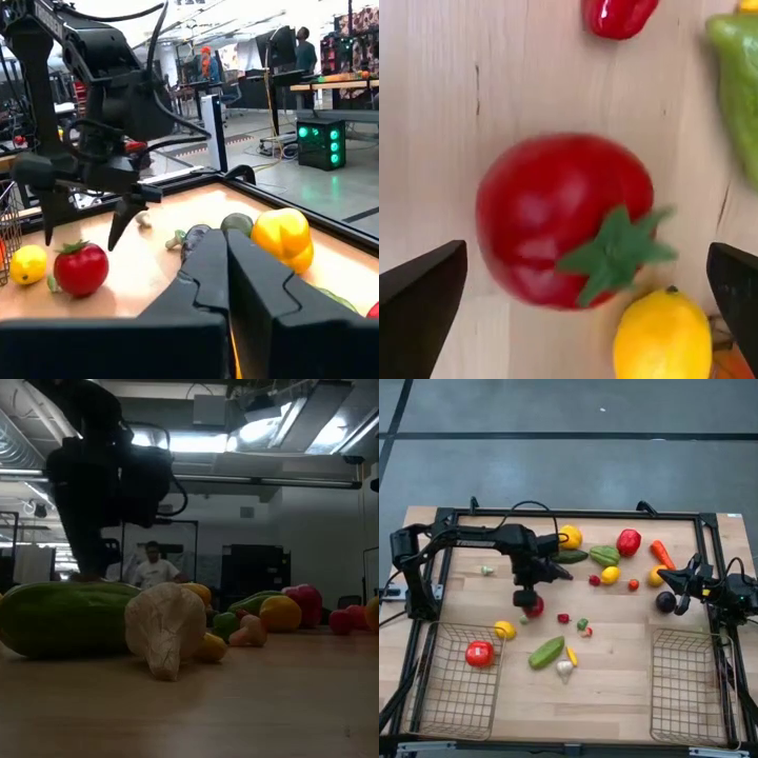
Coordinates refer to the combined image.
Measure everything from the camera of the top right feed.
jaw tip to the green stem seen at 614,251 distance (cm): 1
